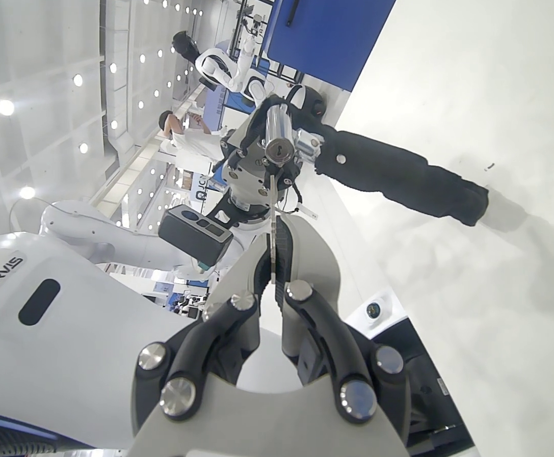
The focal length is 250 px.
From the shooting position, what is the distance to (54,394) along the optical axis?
9.94 inches

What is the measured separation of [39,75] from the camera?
3.097 metres

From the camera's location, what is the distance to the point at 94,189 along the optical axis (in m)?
4.807

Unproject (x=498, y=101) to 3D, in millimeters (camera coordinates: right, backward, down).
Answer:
(272, -305, -156)

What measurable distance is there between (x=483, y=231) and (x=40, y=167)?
5.266m

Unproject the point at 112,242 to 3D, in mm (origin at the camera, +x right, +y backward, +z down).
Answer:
(-354, -502, 30)

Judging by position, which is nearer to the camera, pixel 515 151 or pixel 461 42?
pixel 515 151

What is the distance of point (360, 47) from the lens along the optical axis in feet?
3.444

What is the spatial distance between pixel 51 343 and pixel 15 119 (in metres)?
4.617

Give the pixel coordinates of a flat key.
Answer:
(272, 204)

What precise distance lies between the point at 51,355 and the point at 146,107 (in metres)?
6.871

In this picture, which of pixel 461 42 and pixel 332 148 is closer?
pixel 332 148

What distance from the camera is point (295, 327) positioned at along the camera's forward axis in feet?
0.281

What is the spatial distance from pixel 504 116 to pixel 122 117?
6.405m

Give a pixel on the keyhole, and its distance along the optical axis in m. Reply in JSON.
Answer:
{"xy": [279, 150], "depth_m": 0.170}

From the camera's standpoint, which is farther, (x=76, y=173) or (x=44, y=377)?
(x=76, y=173)

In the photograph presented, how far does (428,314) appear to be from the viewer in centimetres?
31.7

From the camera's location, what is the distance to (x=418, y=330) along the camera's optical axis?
324mm

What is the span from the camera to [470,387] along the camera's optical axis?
0.252 m
